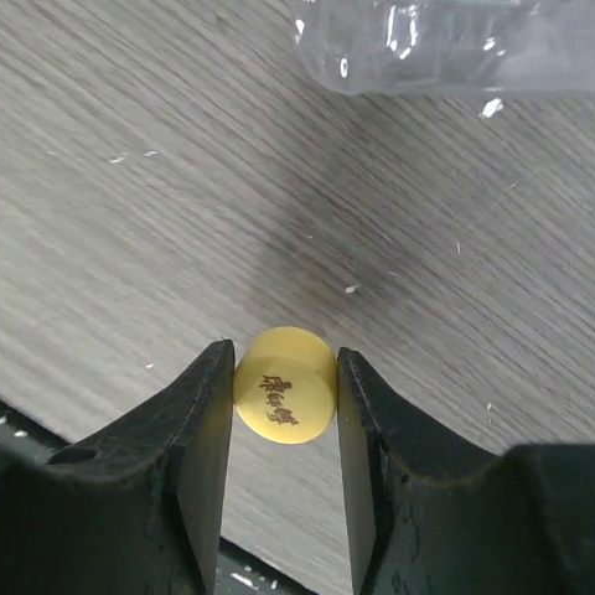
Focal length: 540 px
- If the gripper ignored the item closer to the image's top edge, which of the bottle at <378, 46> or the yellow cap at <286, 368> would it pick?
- The yellow cap.
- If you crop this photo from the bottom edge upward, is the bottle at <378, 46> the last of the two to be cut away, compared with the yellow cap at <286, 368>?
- Yes.
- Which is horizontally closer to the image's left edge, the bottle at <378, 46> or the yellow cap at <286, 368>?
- The yellow cap.
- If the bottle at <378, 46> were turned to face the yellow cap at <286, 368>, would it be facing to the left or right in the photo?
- Left.
